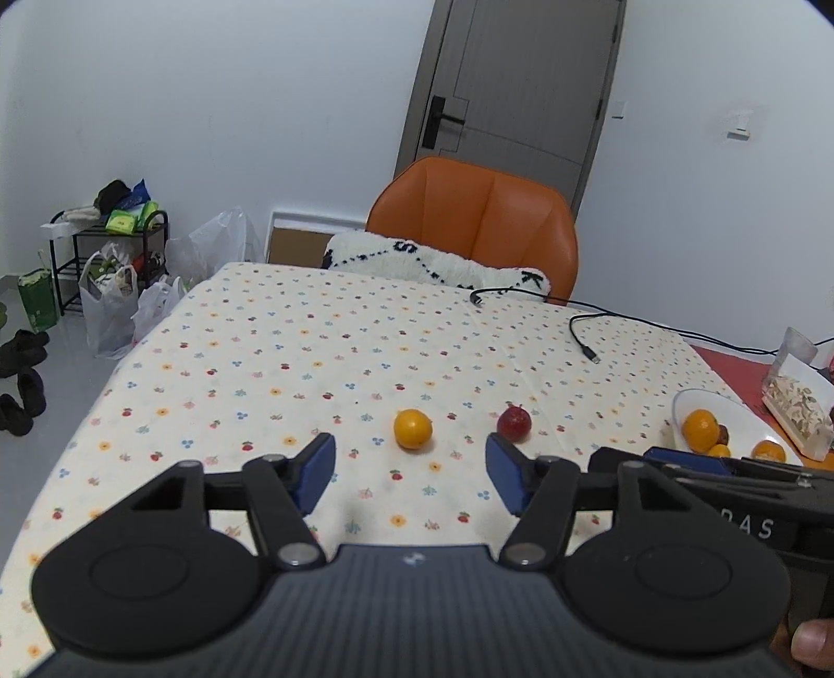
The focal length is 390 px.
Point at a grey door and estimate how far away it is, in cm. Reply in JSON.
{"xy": [522, 77], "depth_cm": 133.9}
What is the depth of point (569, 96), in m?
1.391
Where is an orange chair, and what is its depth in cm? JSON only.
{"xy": [480, 218], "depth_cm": 86.9}
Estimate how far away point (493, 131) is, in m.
1.465
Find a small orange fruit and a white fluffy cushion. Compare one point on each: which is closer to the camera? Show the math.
Small orange fruit: pixel (413, 428), depth ~ 23.1 cm
White fluffy cushion: pixel (438, 260), depth ~ 79.1 cm
Comparison: 23.1 < 79.1
Closer: small orange fruit
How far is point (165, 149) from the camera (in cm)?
129.2
